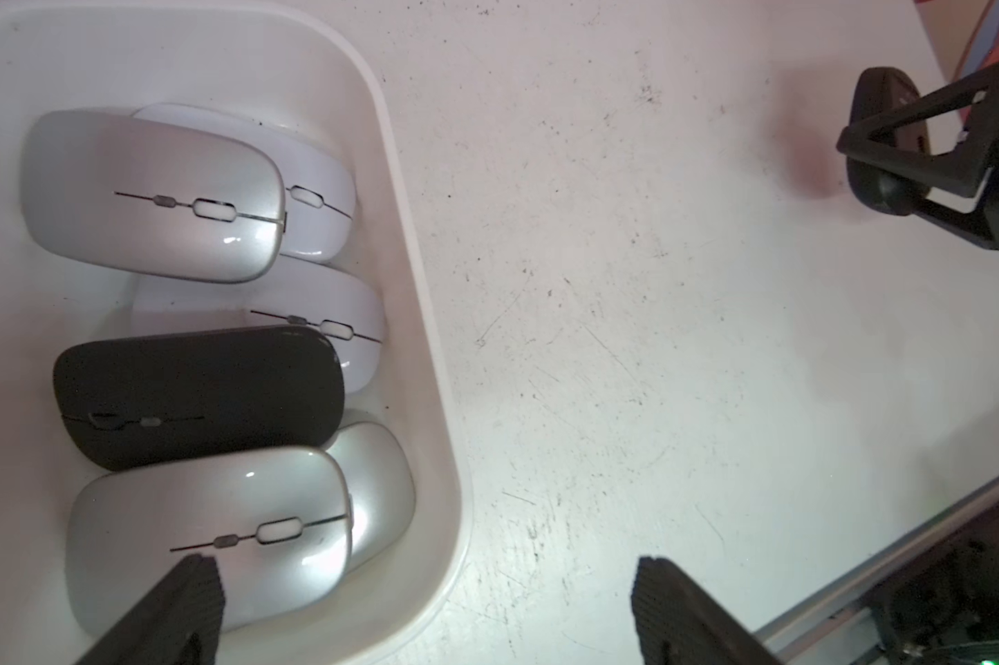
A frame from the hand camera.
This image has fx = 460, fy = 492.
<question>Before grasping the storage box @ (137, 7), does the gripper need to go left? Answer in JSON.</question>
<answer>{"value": true}</answer>
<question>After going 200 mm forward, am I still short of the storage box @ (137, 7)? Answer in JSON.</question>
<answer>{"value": false}</answer>
